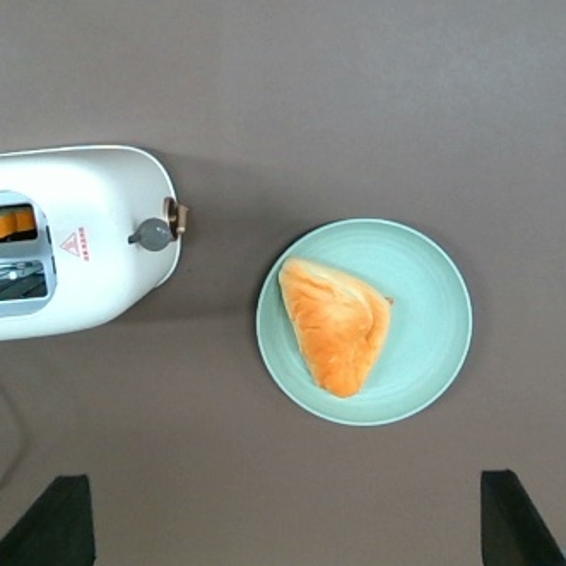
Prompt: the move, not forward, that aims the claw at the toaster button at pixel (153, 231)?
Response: Left: 12.3 centimeters and up: 1.8 centimeters.

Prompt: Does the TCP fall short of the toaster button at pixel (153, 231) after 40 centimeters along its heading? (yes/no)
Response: No.

